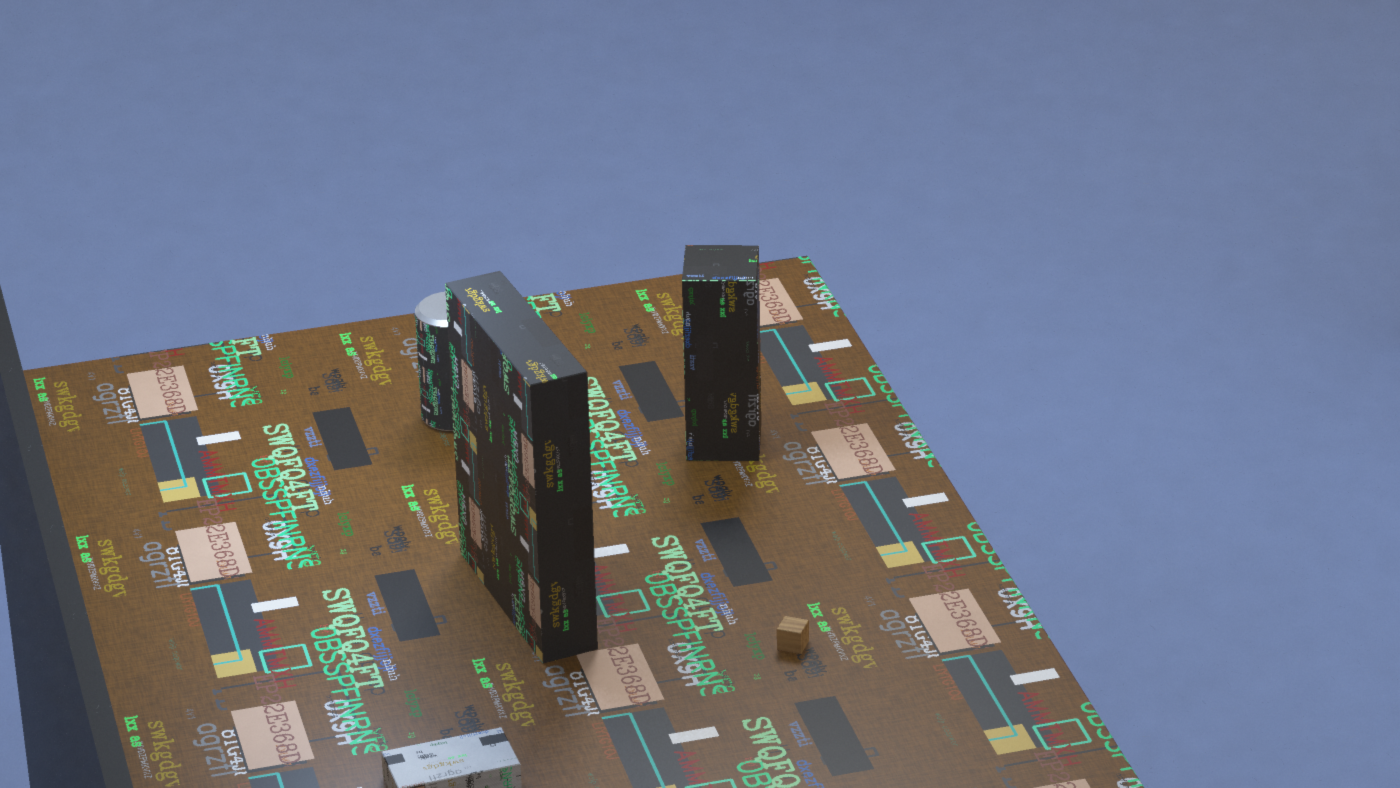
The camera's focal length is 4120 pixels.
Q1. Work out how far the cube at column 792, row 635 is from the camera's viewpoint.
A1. 3.58 metres.

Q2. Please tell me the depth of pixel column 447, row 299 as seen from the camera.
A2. 3.60 metres.

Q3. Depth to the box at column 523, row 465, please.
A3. 3.51 metres.

